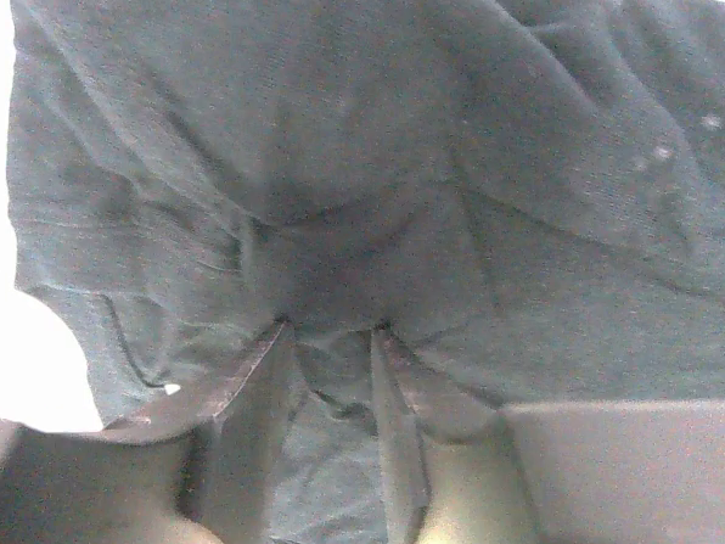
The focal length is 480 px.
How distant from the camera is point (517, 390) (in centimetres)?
16.2

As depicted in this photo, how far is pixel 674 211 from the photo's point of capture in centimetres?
11.8

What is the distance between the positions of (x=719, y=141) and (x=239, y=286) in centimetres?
13.0

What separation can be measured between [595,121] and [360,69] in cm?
5.4

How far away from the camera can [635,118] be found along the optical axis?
0.107 metres

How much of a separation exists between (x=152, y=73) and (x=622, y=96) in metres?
0.105

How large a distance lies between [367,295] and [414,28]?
0.237 ft

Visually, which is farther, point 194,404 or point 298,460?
point 298,460

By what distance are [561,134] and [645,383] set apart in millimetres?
98

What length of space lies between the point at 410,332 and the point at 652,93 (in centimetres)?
8.8

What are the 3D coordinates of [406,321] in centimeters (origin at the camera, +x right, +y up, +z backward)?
(1.4, -1.6, -14.8)

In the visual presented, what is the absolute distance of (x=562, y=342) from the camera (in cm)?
14.9

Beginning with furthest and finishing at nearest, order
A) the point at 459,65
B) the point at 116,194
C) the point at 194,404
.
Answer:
the point at 116,194, the point at 459,65, the point at 194,404

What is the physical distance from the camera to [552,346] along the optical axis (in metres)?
0.150

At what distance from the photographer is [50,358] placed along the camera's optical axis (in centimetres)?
17.4

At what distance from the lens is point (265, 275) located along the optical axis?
14.0 cm

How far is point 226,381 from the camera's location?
10.2 centimetres

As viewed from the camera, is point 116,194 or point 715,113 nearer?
point 715,113

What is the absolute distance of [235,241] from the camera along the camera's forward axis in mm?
138

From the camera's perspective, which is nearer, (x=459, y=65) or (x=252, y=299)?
(x=459, y=65)

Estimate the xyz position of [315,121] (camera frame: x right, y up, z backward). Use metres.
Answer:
(-0.011, 0.035, -0.111)

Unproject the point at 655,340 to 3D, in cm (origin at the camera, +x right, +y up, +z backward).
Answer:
(9.0, -2.1, -14.7)

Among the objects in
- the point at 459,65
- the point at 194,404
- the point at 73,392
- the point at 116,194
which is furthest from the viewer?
the point at 73,392
